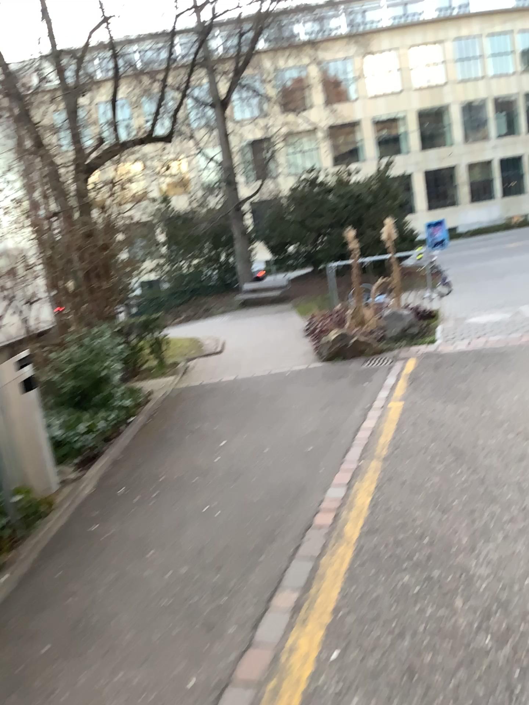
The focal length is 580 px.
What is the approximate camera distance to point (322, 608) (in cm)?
249

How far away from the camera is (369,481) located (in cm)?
375

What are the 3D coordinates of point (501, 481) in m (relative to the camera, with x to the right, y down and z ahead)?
(1.39, 0.80, 3.41)

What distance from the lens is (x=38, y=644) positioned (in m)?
2.53

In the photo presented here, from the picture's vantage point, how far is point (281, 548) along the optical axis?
3088 mm

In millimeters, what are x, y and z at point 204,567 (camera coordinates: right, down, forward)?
(-305, 1143, 2998)

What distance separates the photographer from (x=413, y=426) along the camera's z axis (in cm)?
465

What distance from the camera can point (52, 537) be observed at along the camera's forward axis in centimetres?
360

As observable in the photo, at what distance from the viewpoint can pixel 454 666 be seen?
2.02 m

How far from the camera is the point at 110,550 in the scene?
3330mm

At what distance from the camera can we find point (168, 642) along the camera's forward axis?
242 centimetres

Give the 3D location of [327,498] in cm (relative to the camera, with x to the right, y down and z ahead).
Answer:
(40, 95, 361)

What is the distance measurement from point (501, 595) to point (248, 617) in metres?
1.06

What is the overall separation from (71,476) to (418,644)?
120 inches

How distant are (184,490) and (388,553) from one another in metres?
1.72

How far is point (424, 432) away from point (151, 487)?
82.4 inches
